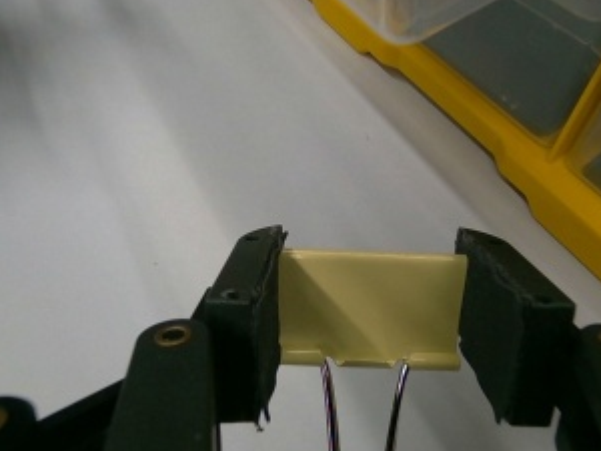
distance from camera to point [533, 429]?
approx. 155 mm
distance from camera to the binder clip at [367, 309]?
approx. 91 mm
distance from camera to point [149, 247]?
approx. 221 mm
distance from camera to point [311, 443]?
approx. 166 mm
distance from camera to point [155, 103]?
approx. 270 mm
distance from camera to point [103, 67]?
approx. 294 mm
